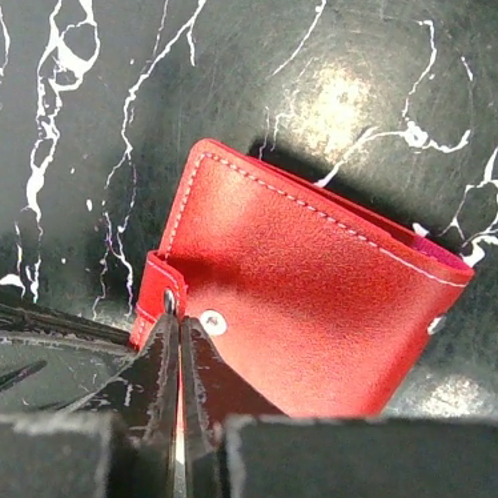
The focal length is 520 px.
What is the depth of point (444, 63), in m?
0.13
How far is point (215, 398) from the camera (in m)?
0.09
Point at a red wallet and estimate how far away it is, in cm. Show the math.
Location: (317, 296)
Edges: (163, 238), (420, 351)
Size in the image = sqrt((420 - 163)**2 + (351 - 238)**2) = 281 px
Physical size ~ 8.0 cm
Distance = focal length * physical size / size in the image = 520 * 8.0 / 281 = 14.8 cm
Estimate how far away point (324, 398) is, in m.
0.15
